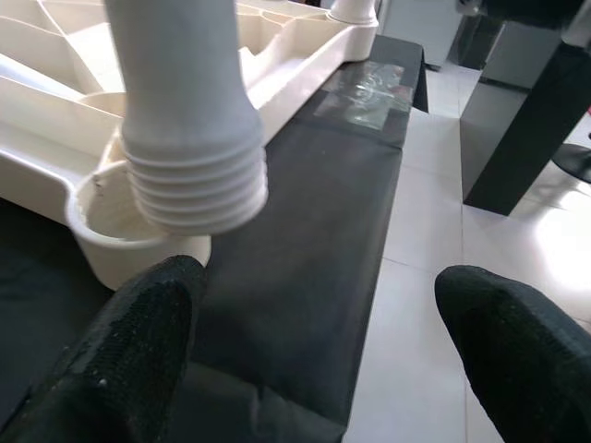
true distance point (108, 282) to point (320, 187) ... 0.134 m
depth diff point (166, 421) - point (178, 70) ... -0.021 m
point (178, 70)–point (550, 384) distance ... 0.103 m
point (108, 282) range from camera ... 0.157 m
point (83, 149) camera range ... 0.216 m
